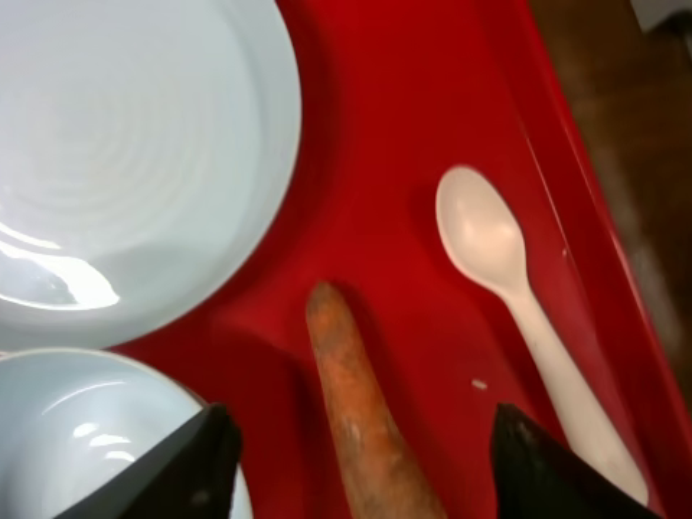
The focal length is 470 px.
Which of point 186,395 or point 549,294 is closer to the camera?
point 186,395

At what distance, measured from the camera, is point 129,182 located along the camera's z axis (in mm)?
197

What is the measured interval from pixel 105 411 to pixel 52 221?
80mm

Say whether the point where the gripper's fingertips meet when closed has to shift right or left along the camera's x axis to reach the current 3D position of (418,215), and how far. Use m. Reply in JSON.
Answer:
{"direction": "right", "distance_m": 0.029}

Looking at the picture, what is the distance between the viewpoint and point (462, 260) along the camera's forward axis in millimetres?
194

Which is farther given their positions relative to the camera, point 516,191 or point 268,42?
point 516,191

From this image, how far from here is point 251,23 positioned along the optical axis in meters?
0.188

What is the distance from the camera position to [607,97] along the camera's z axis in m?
0.218

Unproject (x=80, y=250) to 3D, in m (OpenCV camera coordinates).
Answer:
(-0.108, -0.004, 0.193)

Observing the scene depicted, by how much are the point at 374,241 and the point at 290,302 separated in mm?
44

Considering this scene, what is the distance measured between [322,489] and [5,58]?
0.721 feet

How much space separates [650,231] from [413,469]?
0.503 ft

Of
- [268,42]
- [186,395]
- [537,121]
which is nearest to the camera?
[186,395]

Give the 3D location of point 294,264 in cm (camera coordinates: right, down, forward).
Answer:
(-2.1, 0.2, 19.9)

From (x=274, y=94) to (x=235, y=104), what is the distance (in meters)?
0.020

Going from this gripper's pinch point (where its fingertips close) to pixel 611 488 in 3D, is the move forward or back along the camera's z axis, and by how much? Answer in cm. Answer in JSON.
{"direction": "back", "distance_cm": 3.5}

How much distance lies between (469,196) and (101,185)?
0.153 m

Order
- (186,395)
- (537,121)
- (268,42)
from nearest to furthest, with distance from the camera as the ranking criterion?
(186,395)
(268,42)
(537,121)

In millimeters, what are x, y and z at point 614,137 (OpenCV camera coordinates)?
(128, -58, 216)

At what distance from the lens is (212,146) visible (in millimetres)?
200

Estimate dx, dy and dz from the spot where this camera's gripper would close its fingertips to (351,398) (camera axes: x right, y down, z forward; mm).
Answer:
(-1, 18, 79)

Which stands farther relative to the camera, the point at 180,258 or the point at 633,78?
the point at 633,78

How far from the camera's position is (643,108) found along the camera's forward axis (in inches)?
8.59

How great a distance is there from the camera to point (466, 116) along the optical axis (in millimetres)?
211

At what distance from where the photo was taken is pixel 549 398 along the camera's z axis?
0.190 m

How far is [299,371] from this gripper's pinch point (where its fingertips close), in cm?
10.2

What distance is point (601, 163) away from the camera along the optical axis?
0.701 ft
